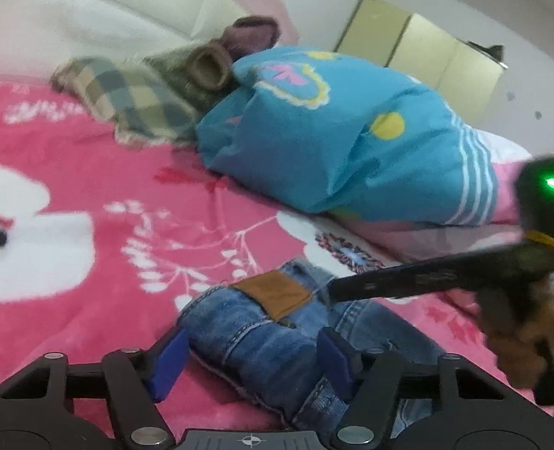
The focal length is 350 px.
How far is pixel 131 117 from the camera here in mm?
521

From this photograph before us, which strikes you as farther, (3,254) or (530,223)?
(530,223)

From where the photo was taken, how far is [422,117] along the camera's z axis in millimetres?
517

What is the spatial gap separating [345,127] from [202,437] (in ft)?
1.552

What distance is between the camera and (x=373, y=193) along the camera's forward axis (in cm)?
50.9

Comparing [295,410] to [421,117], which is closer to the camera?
[295,410]

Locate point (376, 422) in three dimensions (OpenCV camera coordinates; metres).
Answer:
(0.022, 0.041, 0.063)

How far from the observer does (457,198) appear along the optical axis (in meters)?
0.488

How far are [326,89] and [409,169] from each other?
16.9 cm

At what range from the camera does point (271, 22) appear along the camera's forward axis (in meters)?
0.865

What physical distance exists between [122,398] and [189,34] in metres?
0.967

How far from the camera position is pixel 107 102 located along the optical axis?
0.500 m

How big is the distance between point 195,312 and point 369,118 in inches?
16.76

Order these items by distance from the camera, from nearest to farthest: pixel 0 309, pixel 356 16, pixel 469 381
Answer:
pixel 469 381
pixel 0 309
pixel 356 16

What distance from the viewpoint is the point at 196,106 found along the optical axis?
70.0 centimetres

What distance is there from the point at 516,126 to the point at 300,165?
250.6 cm

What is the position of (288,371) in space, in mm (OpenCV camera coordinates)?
(6, 66, 149)

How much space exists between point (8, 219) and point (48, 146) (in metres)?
0.163

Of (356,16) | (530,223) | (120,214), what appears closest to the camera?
(530,223)

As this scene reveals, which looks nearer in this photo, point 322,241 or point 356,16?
point 322,241

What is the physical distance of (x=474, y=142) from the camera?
53.4 cm

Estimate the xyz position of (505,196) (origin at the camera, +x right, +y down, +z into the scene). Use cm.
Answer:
(38.6, -5.5, 49.6)

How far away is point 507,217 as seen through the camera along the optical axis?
517 mm
